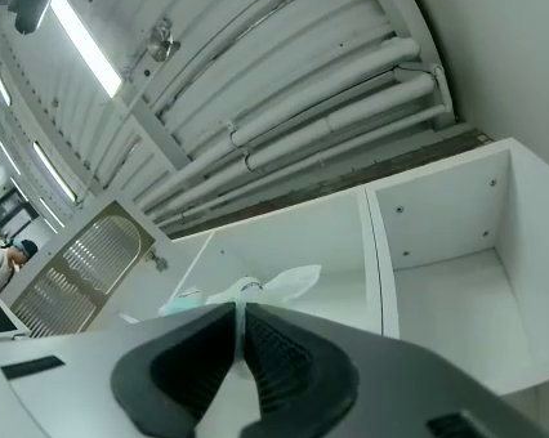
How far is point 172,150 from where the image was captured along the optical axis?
1489 mm

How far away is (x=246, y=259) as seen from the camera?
607mm

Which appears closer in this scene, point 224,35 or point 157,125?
point 224,35

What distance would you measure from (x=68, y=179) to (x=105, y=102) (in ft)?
6.655

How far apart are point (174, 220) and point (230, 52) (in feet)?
4.867

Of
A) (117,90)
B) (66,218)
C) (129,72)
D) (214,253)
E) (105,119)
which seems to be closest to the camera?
(214,253)

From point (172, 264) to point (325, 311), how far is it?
0.568 meters

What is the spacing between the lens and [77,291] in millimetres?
386

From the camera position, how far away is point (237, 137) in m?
0.999

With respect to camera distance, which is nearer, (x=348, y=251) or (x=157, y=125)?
(x=348, y=251)

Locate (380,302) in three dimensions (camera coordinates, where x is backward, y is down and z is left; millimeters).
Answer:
(-195, 89, -116)

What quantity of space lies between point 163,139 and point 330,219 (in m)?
1.618

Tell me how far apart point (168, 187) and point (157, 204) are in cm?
43.6

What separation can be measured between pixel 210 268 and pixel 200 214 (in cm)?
117.5

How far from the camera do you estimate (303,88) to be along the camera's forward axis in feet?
3.649

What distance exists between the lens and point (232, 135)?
1.010m

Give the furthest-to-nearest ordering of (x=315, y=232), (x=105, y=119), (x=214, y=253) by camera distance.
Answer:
(x=105, y=119), (x=214, y=253), (x=315, y=232)

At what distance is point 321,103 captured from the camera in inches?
43.60

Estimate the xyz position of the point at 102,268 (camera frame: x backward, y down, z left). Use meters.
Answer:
(-0.468, 0.168, 0.539)

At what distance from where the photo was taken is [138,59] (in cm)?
102.5

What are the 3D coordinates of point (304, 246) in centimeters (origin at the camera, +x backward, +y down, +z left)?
(-49.3, 7.0, -7.7)

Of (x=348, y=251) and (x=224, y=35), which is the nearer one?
(x=348, y=251)

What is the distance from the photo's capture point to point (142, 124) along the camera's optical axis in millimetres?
1271
